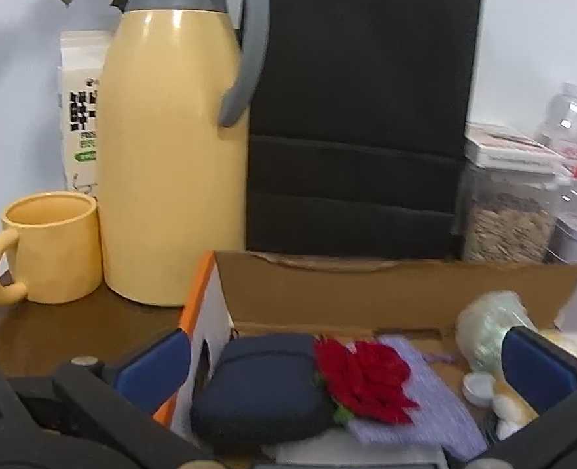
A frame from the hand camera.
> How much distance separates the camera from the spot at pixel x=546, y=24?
531 mm or so.
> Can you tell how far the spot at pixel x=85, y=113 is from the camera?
Close to 458 mm.
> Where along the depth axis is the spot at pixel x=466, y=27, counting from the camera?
About 444 mm.
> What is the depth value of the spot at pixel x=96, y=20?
The camera is 592 mm from the spot at pixel x=96, y=20.
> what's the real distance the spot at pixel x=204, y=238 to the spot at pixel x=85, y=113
Approximately 190 mm.
